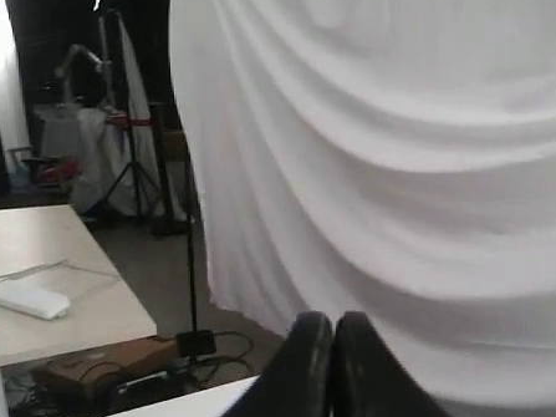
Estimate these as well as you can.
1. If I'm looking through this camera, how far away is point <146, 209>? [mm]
Depth: 4835 mm.
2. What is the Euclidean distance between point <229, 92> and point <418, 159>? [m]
roughly 0.945 m
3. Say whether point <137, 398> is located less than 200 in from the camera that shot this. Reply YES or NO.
YES.
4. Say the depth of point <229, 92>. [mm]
Point <229, 92> sits about 2248 mm away.
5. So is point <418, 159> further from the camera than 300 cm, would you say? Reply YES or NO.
NO.
